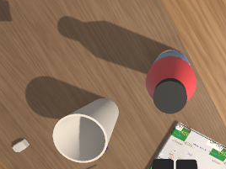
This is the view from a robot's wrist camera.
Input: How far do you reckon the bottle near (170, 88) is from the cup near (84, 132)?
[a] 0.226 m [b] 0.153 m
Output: a
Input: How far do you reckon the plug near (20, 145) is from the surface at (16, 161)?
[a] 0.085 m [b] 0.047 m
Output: b
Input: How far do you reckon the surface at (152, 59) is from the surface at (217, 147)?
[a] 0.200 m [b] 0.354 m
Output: a
